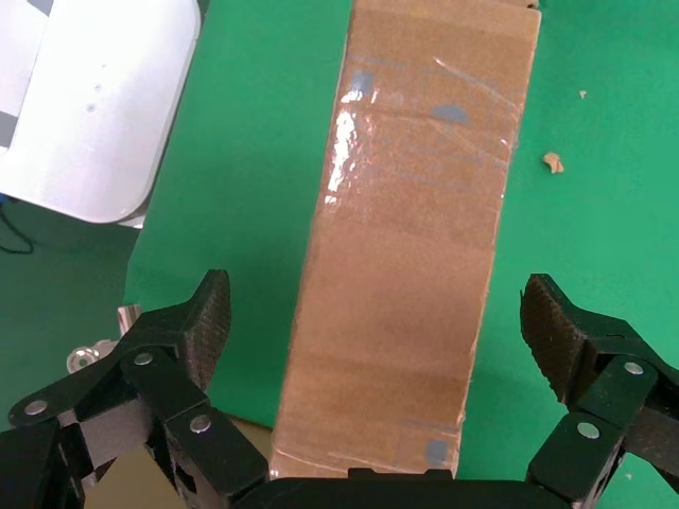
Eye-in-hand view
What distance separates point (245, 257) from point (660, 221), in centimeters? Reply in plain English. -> Point (245, 257) and point (660, 221) are 30.1cm apart.
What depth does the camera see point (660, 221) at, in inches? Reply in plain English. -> Point (660, 221) is at a depth of 12.4in.
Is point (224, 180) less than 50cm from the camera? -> Yes
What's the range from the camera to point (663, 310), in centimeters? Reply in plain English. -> The camera sees point (663, 310) at a depth of 31.4cm.
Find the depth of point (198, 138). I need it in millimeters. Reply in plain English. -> In camera coordinates, point (198, 138) has a depth of 366mm.
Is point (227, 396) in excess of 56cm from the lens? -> No
